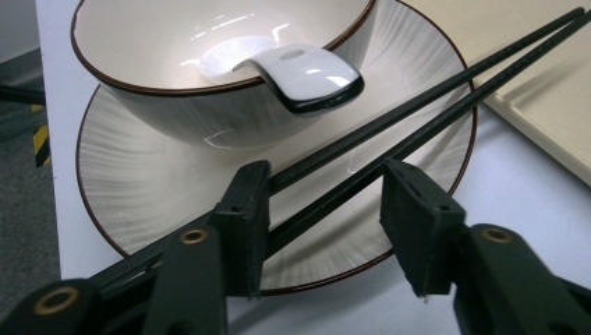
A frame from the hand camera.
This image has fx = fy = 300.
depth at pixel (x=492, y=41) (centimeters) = 18.0
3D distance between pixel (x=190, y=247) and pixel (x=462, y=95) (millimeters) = 128
